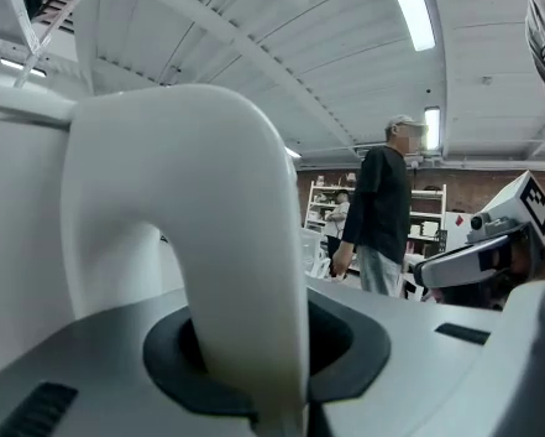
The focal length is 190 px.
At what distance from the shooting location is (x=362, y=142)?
3.838 meters

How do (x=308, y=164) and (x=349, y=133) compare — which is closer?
(x=349, y=133)

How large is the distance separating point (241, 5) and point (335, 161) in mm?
4050

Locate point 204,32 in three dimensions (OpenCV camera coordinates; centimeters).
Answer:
(-80.7, -219.4, 146.4)

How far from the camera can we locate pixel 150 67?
2.102 m

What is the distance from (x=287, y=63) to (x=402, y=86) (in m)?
1.612

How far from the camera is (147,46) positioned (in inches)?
64.28

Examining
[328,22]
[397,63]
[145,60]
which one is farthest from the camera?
[145,60]

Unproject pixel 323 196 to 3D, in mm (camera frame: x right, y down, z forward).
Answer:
(1303, -547, 4710)

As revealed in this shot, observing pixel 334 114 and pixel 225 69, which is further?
pixel 334 114

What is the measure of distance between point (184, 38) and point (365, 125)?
339.1 centimetres

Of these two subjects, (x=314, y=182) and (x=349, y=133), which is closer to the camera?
(x=349, y=133)

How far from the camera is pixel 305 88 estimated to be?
2.375 metres

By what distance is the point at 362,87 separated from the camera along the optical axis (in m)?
2.100

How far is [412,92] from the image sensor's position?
1882mm

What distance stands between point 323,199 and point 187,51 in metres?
4.246

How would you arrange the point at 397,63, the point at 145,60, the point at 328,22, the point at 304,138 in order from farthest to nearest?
1. the point at 304,138
2. the point at 145,60
3. the point at 397,63
4. the point at 328,22

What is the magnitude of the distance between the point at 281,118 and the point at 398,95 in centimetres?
220.2

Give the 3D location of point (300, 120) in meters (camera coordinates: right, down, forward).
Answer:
(0.603, -1.950, 3.408)

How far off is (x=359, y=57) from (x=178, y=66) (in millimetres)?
2665

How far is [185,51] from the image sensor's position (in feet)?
5.839

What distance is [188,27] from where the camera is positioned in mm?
1369

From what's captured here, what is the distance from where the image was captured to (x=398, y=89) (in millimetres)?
1931
